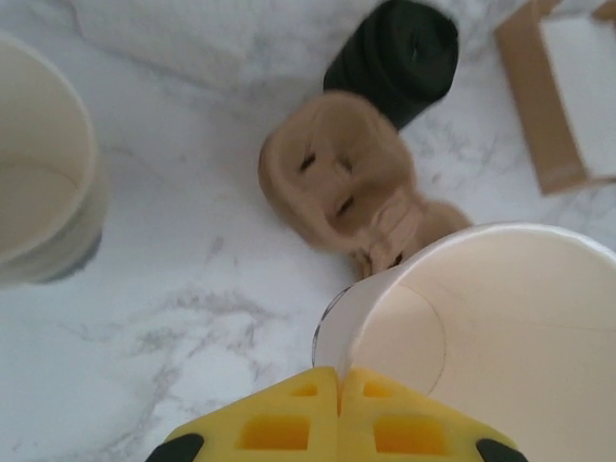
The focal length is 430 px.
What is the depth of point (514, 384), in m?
0.149
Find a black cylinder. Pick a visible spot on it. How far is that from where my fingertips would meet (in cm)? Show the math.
Where the fingertips would meet: at (340, 391), depth ≈ 9.5 cm
Black cylinder: at (399, 59), depth ≈ 31.3 cm
Ahead = object depth − fingertip depth = 31.3 − 9.5 = 21.8 cm
Right of the fingertips ≈ 4.6 cm
Down from the fingertips ≈ -17.7 cm
Straight-line distance = √(ahead² + right² + down²) = √(21.8² + 4.6² + (-17.7)²) = 28.5 cm
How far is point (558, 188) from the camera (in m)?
0.462
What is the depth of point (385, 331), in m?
0.184
